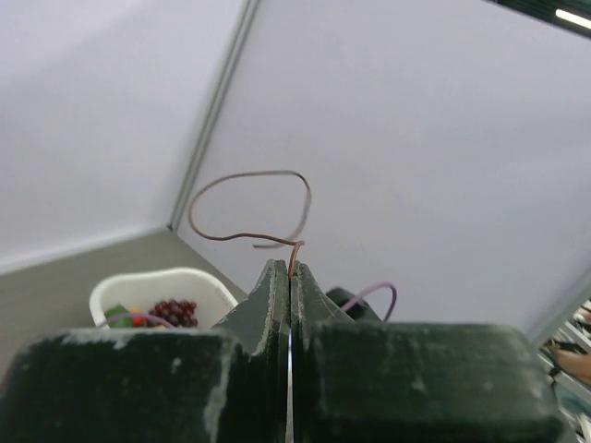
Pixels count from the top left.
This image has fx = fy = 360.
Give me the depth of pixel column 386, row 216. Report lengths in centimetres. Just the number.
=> 91.0
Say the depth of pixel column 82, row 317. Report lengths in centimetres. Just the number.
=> 78.6
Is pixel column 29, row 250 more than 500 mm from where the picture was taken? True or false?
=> True.
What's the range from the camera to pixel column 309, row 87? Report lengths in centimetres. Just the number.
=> 93.8
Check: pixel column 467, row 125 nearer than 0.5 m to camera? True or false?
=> False.
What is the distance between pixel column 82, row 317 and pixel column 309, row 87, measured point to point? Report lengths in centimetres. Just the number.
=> 76.8
